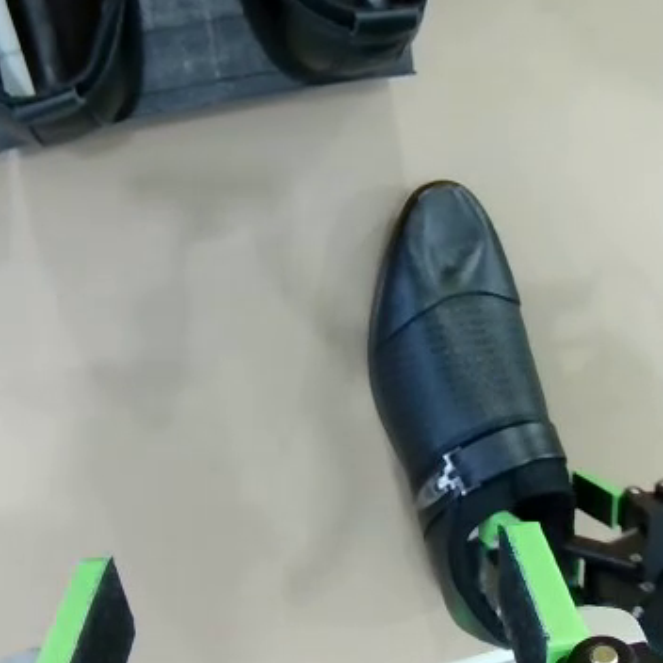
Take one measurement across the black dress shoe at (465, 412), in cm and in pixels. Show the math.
Real size ≈ 9.0 cm
Edge pixels: (388, 435), (540, 391)
Size in pixels = √((540 − 388)² + (435 − 391)²) = 158 px
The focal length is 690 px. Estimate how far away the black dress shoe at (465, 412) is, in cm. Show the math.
Depth = focal length × real size ÷ size in pixels = 690 × 9.0 ÷ 158 = 39.3 cm
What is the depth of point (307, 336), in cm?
40.2
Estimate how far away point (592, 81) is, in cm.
39.7
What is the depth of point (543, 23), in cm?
38.7
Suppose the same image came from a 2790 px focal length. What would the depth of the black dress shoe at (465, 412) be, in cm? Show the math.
Depth = focal length × real size ÷ size in pixels = 2790 × 9.0 ÷ 158 = 158.9 cm
